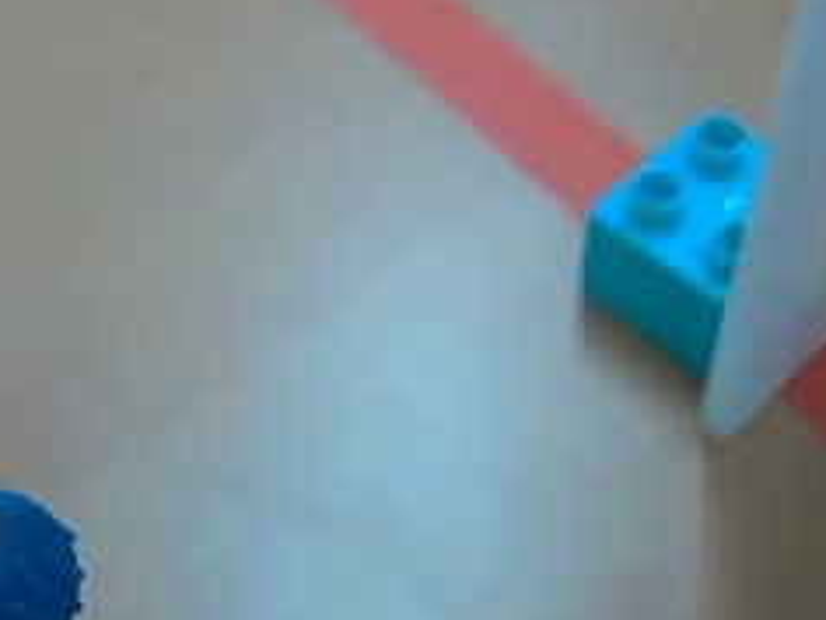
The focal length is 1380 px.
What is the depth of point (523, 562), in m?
0.200
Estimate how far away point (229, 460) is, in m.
0.205
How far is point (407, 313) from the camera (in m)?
0.218
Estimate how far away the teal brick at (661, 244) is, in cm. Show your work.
Real size: about 3.3 cm
Endpoints: (638, 335), (693, 122)
Size in pixels = sqrt((693 - 638)^2 + (335 - 122)^2) = 220 px
Depth = focal length * real size / size in pixels = 1380 * 3.3 / 220 = 20.7 cm
